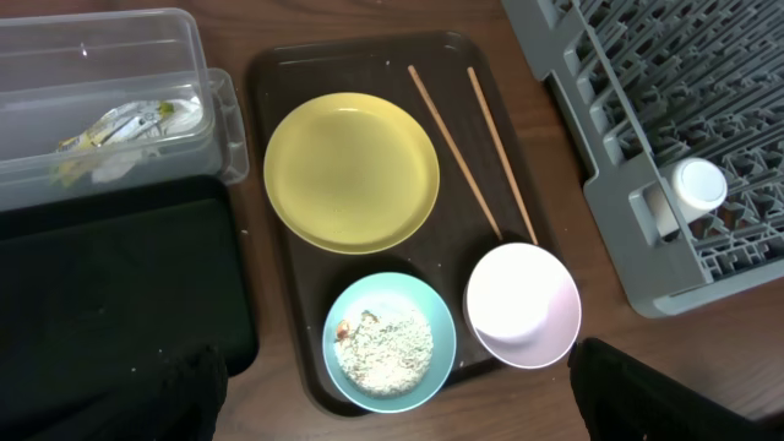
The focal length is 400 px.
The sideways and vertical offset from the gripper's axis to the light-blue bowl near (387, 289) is 0.7 cm to the left and 15.9 cm down.
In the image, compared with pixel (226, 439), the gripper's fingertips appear higher.
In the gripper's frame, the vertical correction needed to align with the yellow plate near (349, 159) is 6.0 cm down.
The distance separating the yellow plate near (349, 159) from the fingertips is 36.5 cm.
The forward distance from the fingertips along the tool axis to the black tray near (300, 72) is 42.5 cm.
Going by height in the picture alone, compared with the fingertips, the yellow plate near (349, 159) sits higher.
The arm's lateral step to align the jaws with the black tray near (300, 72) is 11.1 cm to the left.
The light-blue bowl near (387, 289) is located 29.6 cm from the end effector's fingertips.
